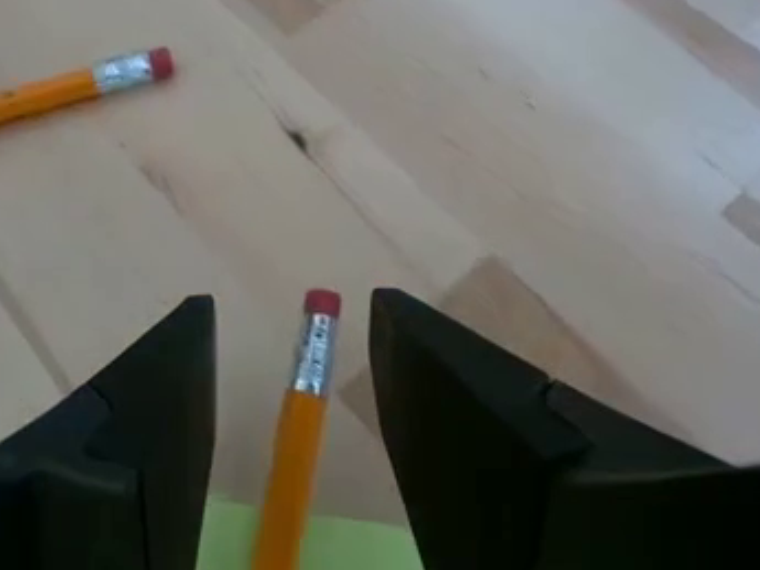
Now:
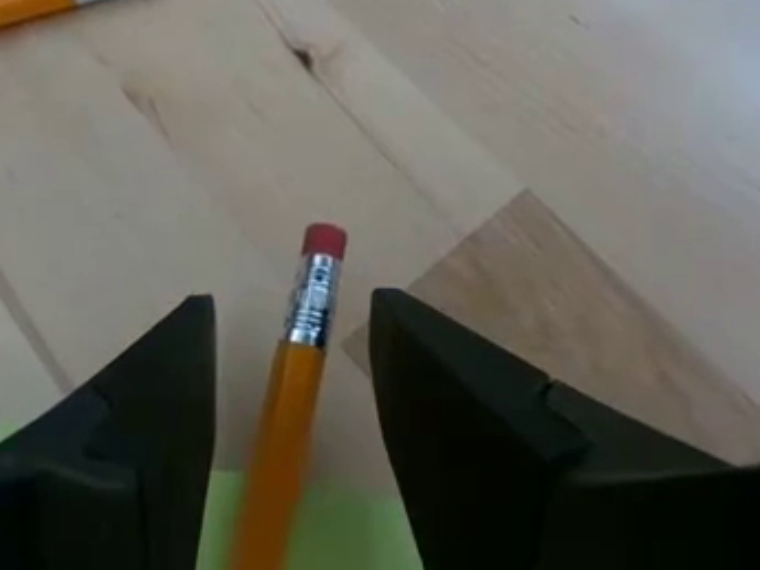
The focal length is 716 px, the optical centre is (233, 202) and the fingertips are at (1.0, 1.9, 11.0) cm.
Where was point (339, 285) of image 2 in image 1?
[336, 341]
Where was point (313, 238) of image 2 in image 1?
[313, 301]
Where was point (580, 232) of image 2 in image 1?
[540, 291]
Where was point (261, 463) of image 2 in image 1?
[270, 498]
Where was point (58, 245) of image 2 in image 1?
[87, 308]
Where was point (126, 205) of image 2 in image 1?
[147, 273]
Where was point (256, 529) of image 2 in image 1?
[271, 557]
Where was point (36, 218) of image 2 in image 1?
[67, 285]
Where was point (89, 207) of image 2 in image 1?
[114, 275]
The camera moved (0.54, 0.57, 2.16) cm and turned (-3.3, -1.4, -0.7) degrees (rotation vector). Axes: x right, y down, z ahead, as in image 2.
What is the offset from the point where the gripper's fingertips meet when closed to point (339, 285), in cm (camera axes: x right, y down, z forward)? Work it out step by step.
Match in image 1: (336, 341)
Lens distortion: small, but the point shifts too little to triangulate reliably
Depth ≈ 12.9 cm
Right of the camera = (x - centre x) × depth / focal length = (339 - 233) × 12.9 / 716 = 1.9 cm
Down from the camera = (y - centre y) × depth / focal length = (285 - 202) × 12.9 / 716 = 1.5 cm
From the fingertips = (right, down, depth) - fingertips = (1.9, 1.5, 12.9) - (1.0, 1.9, 11.0) = (0.9, -0.4, 1.9) cm
Would the fingertips close on that exact spot? no
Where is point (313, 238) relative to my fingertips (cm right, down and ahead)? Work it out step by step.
Match in image 1: (313, 301)
Lens distortion: small
Without the rotation = (313, 301) rotated by (3.3, 1.4, 0.7) degrees = (329, 261)
Parallax in y = 261 - 238 = 23 px
Pixels from centre = 261 - 202 = 59 px
Depth = (focal length × move down - pixels from centre × move ahead) / parallax = (716 × 0.57 - 59 × 2.16) / 23 = (408.12 - 127.44) / 23 = 280.68 / 23 = 12.2 cm
Right of the camera = (x - centre x) × depth / focal length = (313 - 233) × 12.2 / 716 = 1.4 cm
Down from the camera = (y - centre y) × depth / focal length = (238 - 202) × 12.2 / 716 = 0.6 cm
From the fingertips = (right, down, depth) - fingertips = (1.4, 0.6, 12.2) - (1.0, 1.9, 11.0) = (0.4, -1.3, 1.2) cm
Would the fingertips close on that exact spot? no
